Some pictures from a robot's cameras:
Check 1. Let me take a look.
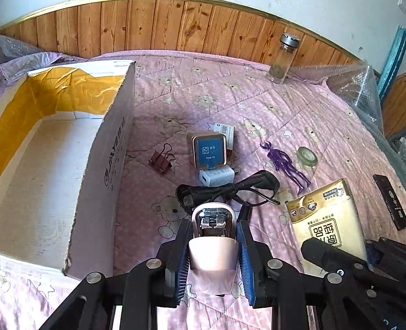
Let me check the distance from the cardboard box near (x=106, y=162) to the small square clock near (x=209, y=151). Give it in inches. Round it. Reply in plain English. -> I get 6 in.
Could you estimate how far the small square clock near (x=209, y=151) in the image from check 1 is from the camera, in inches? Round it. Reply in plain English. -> Approximately 11 in.
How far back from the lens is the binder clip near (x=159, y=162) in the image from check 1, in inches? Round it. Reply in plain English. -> Estimated at 12 in.
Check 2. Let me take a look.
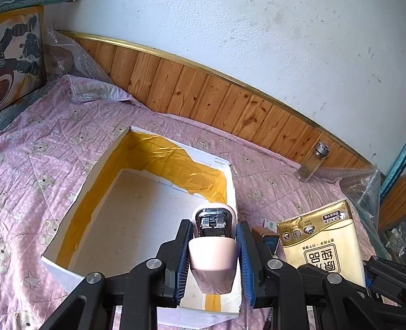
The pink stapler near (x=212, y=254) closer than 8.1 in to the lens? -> Yes.
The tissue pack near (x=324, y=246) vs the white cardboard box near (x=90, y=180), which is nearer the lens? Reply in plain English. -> It looks like the tissue pack is nearer.
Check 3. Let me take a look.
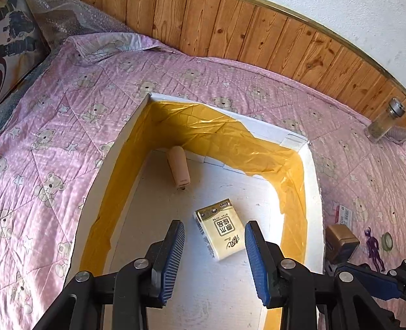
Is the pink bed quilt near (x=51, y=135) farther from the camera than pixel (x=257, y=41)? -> No.
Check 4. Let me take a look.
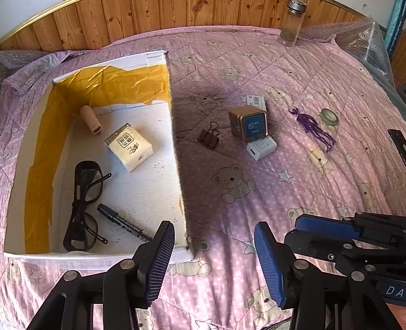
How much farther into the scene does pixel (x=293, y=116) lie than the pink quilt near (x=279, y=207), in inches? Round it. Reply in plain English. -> Around 4 in, I think.
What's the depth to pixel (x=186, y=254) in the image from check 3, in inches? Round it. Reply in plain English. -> 10 in, roughly.
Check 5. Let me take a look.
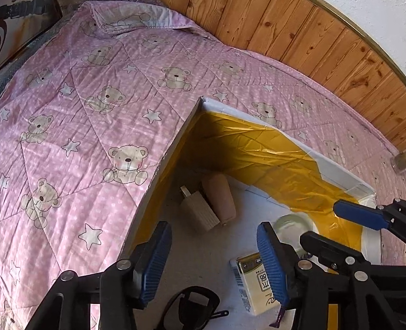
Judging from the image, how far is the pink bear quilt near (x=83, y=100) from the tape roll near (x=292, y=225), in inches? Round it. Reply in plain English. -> The distance is about 15 in.
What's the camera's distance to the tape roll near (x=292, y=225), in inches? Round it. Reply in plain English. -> It's 10 in away.
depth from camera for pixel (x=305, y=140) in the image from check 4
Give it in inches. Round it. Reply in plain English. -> 14 in.
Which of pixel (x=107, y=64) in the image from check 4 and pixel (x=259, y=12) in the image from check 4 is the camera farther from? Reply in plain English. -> The farther one is pixel (x=259, y=12) in the image from check 4.
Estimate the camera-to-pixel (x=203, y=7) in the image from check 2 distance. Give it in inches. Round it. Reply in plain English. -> Maybe 21 in.
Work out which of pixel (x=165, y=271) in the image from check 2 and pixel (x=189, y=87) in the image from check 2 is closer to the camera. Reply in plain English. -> Going with pixel (x=165, y=271) in the image from check 2.
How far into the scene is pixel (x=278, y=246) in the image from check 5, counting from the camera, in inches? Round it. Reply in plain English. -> It's 3 in away.
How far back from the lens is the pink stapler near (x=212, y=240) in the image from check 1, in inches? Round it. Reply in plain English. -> About 4 in.
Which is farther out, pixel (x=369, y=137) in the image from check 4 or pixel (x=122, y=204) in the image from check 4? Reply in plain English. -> That would be pixel (x=369, y=137) in the image from check 4.
